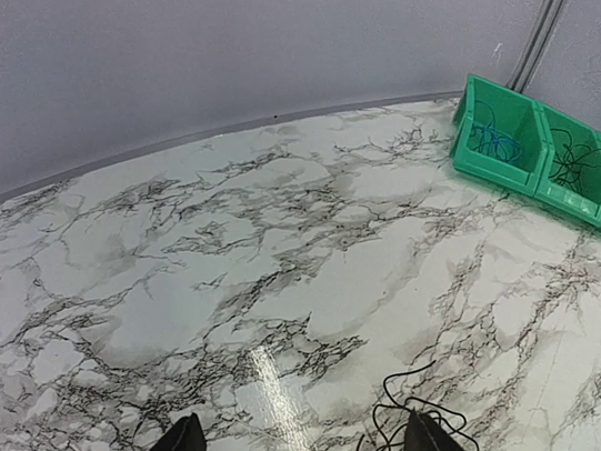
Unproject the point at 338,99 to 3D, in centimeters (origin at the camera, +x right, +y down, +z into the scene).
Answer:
(5.8, -19.6, 55.9)

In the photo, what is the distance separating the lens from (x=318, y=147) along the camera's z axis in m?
0.483

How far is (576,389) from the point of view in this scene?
29.5 centimetres

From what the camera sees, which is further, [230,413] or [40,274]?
[40,274]

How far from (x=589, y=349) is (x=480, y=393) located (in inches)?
6.55

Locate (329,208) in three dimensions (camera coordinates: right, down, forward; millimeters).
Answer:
(32, -19, 419)

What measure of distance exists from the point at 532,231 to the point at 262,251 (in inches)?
13.55

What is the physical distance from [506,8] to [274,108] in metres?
0.457

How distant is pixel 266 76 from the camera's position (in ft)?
1.568

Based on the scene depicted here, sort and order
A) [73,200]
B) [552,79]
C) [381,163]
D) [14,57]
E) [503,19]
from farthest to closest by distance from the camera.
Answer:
[552,79]
[503,19]
[381,163]
[73,200]
[14,57]

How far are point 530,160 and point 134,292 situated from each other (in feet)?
1.676

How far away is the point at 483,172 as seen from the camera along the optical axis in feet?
1.442

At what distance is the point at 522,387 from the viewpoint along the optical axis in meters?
0.299

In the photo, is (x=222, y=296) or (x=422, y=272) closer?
(x=222, y=296)

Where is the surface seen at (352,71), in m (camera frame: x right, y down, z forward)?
(0.078, -0.231, 0.527)

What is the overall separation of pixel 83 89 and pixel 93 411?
0.350 m

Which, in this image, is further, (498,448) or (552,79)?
(552,79)

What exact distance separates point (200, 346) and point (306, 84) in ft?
1.254

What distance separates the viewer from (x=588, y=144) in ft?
1.554

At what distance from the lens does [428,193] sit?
1.466ft

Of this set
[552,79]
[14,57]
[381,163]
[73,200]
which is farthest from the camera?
[552,79]

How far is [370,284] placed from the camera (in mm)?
361

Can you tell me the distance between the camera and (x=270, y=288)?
35.2cm
